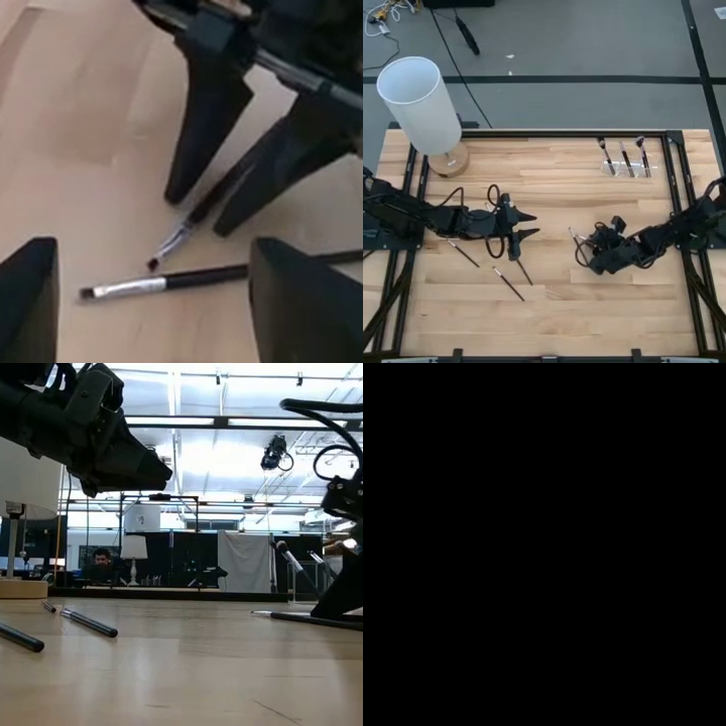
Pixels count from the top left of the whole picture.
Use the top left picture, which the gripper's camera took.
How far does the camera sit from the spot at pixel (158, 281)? Its depth is about 293 millimeters.
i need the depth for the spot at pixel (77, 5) 470 millimeters, roughly.
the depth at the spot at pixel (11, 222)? Looks like 309 millimeters.
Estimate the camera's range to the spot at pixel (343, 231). It's roughly 335 millimeters from the lens.
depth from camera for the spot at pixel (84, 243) It's 306 millimeters away.
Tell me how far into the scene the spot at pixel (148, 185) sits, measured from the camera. 340 millimeters from the camera.
